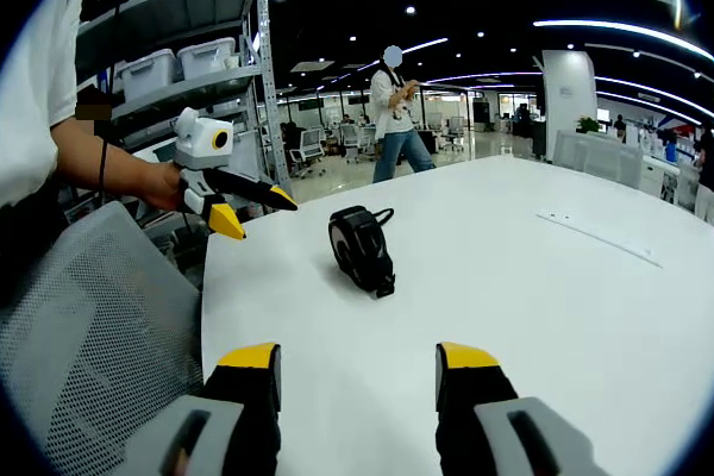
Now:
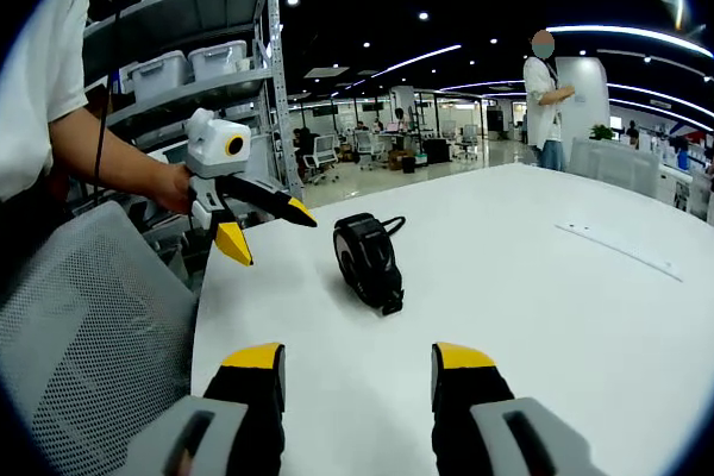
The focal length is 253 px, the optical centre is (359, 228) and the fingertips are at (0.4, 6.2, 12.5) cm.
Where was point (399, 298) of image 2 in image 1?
[391, 282]
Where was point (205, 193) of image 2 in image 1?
[196, 182]
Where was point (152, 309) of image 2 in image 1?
[158, 306]
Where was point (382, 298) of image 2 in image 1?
[376, 282]
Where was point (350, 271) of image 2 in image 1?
[345, 259]
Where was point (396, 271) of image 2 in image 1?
[388, 258]
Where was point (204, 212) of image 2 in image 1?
[196, 197]
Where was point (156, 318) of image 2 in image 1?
[163, 314]
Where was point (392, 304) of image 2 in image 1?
[385, 288]
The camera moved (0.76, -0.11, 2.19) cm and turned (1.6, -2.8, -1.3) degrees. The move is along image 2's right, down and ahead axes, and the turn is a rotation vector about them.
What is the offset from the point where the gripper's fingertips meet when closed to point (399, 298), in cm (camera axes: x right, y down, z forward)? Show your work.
Same point in image 1: (391, 282)
Lens distortion: small
Without the rotation = (391, 282) rotated by (-1.6, 2.8, 1.3) degrees = (403, 291)
Parallax in y = 291 - 298 = -7 px, too small to triangulate
Depth by eye ≈ 24.3 cm
Right of the camera ≈ 4.0 cm
Down from the camera ≈ 7.0 cm
Offset = (right, down, depth) - fingertips = (4.0, 7.0, 24.3) - (0.4, 6.2, 12.5) = (3.6, 0.8, 11.8) cm
If I closed now, would that point be between the fingertips? no
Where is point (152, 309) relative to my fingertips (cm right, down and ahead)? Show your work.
Same point in image 1: (158, 306)
Lens distortion: too large to triangulate
Depth by eye ≈ 20.1 cm
Right of the camera ≈ -23.1 cm
Down from the camera ≈ 9.2 cm
Offset = (right, down, depth) - fingertips = (-23.1, 9.2, 20.1) - (0.4, 6.2, 12.5) = (-23.5, 3.0, 7.6) cm
If I closed now, would that point be between the fingertips? no
